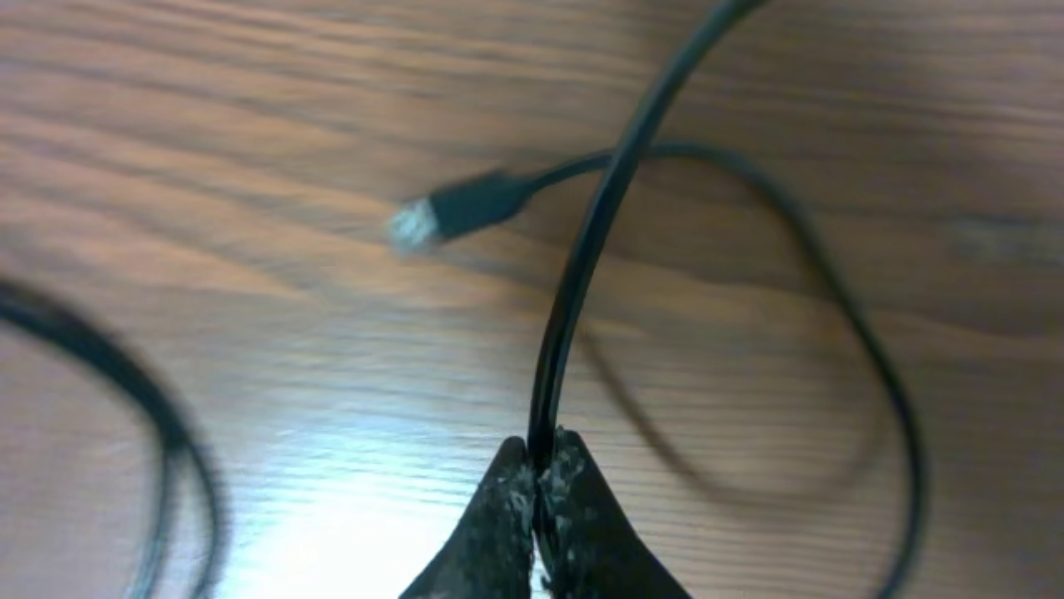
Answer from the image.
The black usb plug is approximately 0.016 metres in width.
In this image, the depth of the black usb plug is roughly 0.170 metres.
From one end to the other, the black usb plug is roughly 0.047 metres.
